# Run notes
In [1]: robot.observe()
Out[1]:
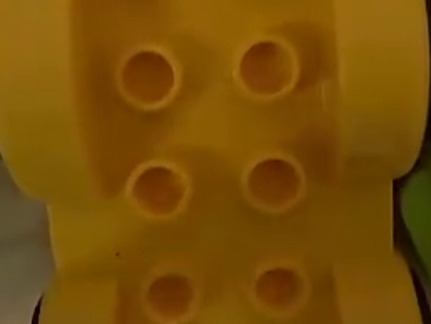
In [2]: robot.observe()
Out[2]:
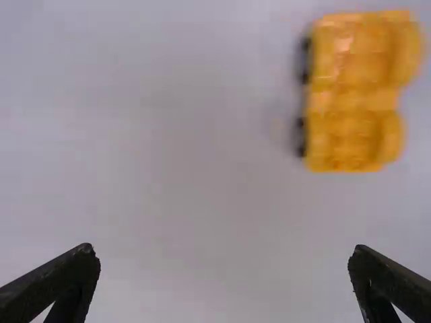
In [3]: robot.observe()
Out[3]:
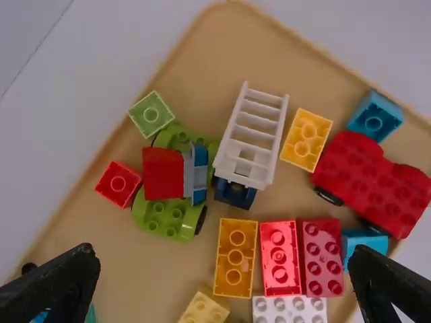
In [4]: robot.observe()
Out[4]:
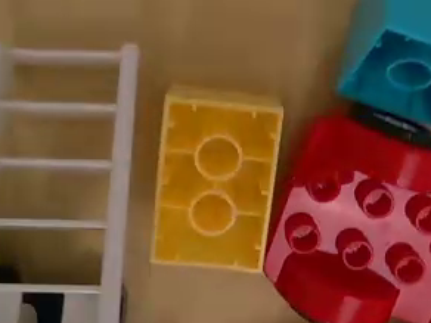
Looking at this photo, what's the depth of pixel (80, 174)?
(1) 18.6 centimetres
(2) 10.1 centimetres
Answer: 1
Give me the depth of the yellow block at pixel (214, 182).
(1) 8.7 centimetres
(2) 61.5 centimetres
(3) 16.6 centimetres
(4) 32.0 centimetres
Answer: 3
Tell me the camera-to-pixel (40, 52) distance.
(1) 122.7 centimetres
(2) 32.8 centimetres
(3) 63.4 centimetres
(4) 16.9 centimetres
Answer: 4
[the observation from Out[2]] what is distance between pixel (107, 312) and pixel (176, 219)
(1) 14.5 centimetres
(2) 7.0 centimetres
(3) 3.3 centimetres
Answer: 1
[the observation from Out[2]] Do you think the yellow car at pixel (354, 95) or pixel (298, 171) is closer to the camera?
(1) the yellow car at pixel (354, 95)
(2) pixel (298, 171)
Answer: 1
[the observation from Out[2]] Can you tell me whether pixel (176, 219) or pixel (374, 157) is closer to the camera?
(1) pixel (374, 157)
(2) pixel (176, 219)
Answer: 1
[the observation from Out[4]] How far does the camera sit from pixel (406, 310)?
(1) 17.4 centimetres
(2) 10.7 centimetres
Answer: 1
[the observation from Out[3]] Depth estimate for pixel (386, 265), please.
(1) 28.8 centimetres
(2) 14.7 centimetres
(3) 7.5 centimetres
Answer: 3
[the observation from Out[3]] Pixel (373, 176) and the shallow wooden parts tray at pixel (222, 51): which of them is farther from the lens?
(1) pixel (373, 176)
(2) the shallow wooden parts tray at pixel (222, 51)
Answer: 2
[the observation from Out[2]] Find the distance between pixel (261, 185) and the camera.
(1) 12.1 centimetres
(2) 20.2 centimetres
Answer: 2
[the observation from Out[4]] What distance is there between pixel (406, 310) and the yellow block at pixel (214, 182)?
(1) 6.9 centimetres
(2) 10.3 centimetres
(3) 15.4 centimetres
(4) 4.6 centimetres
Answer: 1
